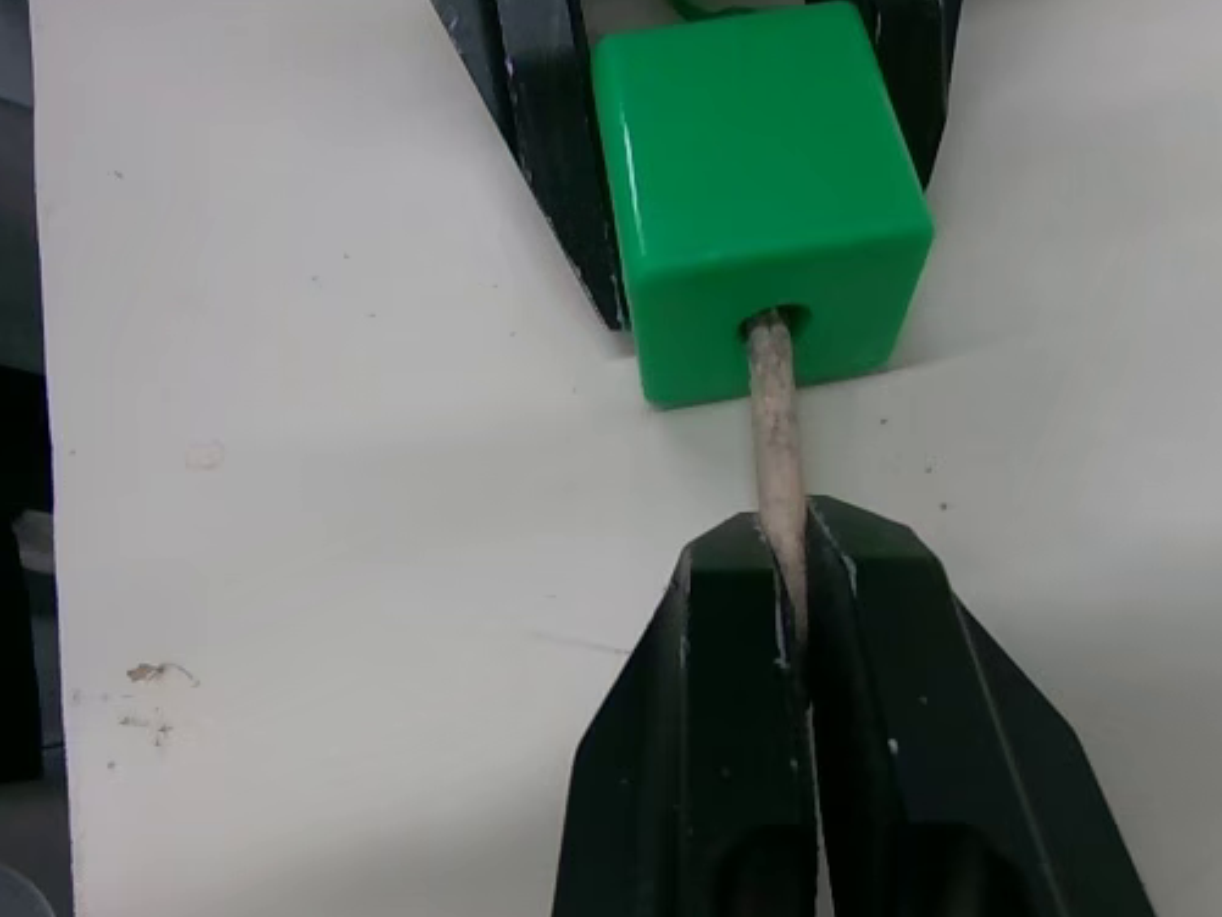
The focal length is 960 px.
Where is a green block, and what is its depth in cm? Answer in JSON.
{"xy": [767, 191], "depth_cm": 9.0}
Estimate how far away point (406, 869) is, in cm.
9.4
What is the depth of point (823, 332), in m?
0.100
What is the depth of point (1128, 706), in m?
0.096
